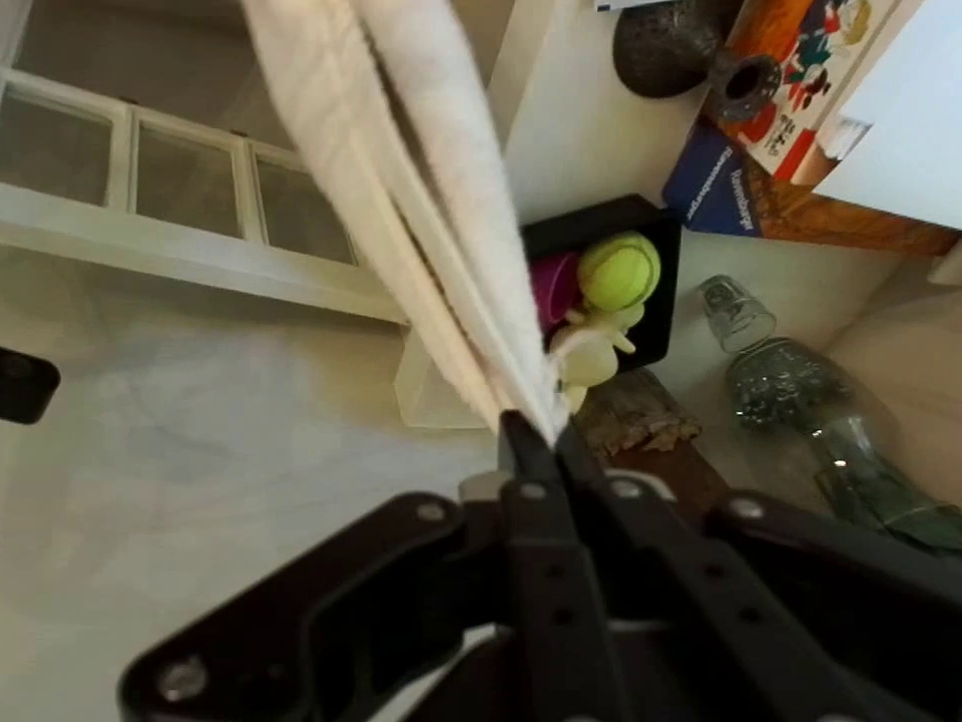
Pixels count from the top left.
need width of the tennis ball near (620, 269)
0.059 metres
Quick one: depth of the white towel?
0.167 metres
